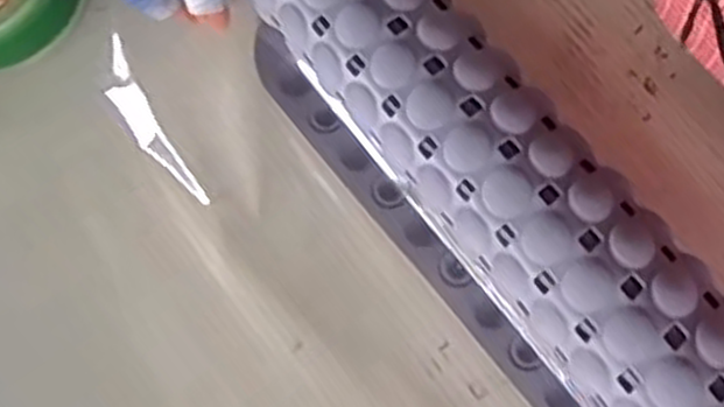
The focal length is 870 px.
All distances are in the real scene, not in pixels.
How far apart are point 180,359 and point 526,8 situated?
10.26 inches

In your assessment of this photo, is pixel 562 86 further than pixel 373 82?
Yes

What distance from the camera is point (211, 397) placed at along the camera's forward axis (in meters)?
0.46

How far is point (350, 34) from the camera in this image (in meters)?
0.42

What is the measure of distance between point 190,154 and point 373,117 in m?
0.12

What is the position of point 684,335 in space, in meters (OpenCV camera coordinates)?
(0.137, 0.057, 0.361)

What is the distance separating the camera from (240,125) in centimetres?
49.4

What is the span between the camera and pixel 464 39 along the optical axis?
1.363ft

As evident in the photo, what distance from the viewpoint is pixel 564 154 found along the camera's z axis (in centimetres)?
39.4

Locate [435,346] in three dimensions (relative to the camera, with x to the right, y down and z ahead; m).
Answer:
(0.038, 0.071, 0.449)

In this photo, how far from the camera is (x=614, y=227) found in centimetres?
37.8

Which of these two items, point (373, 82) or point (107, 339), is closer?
point (373, 82)

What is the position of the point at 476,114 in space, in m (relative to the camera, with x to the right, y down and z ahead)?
(0.053, -0.041, 0.398)

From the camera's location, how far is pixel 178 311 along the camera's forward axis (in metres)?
0.47

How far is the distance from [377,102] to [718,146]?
186mm

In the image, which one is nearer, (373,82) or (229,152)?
(373,82)

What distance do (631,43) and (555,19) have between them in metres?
0.04

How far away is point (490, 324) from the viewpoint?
444mm

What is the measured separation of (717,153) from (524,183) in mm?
132

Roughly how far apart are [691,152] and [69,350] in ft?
1.10

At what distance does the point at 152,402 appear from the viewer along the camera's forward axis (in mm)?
467
